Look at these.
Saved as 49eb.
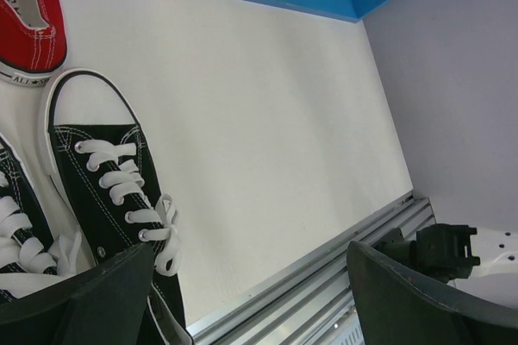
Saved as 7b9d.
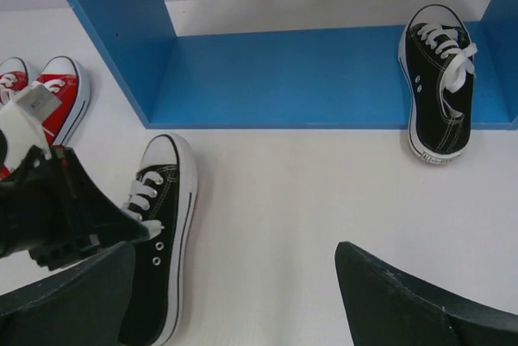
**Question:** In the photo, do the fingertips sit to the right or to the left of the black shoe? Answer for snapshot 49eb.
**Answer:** right

